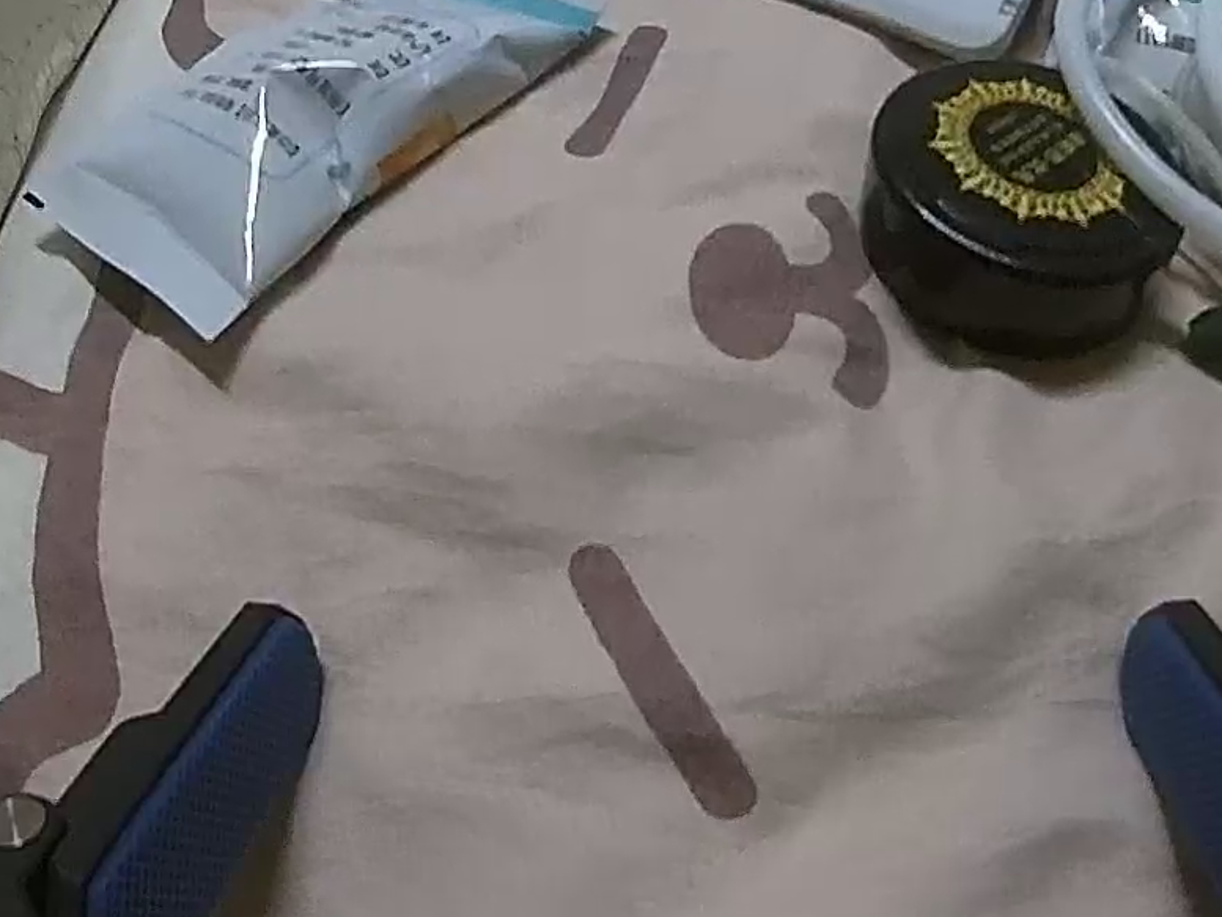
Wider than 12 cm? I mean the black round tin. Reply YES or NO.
NO
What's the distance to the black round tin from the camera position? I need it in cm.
Its depth is about 12.5 cm.
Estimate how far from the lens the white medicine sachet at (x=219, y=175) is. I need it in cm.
14.2 cm.
